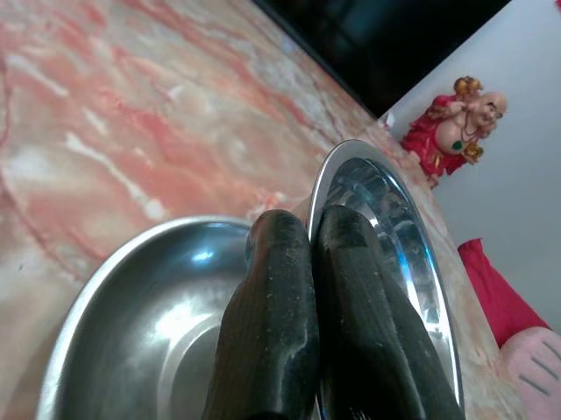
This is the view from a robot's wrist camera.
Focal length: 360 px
the point at (173, 227) distance to camera (meters): 0.177
the point at (80, 205) distance from lens (meters): 0.185
viewer distance to the point at (103, 190) (meters): 0.201
camera range to the point at (372, 165) (meters): 0.170
the point at (407, 300) depth from viewpoint (meters): 0.068
closest to lens, the point at (492, 392) or the point at (430, 136): point at (492, 392)
